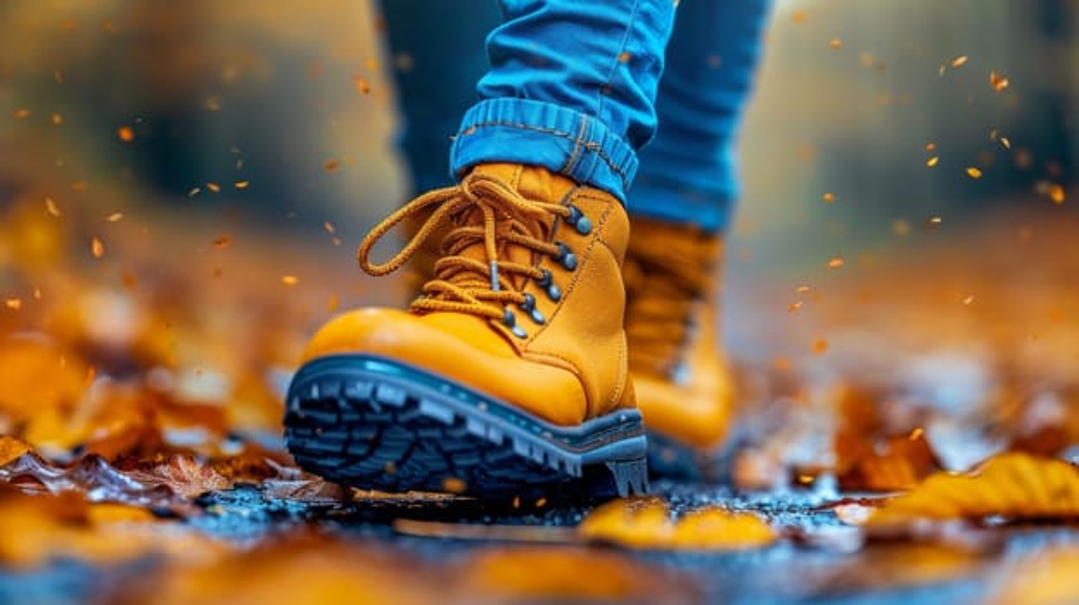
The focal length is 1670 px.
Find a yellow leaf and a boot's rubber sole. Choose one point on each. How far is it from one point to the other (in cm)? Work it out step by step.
Yellow leaf: at (675, 531), depth: about 96.0 cm
Boot's rubber sole: at (448, 438), depth: about 101.1 cm
Offset across the image: about 14.2 cm
Depth offset = 101.1 - 96.0 = 5.1 cm
Distance = sqrt(offset across the image^2 + depth offset^2) = sqrt(14.2^2 + 5.1^2) = 15.1 cm
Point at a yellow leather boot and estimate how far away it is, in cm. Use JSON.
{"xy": [483, 351], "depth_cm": 105.0}
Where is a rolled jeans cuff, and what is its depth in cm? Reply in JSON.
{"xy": [543, 142], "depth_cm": 113.1}
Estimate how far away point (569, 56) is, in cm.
116.1
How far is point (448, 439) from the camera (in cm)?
101.2
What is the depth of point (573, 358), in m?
1.11
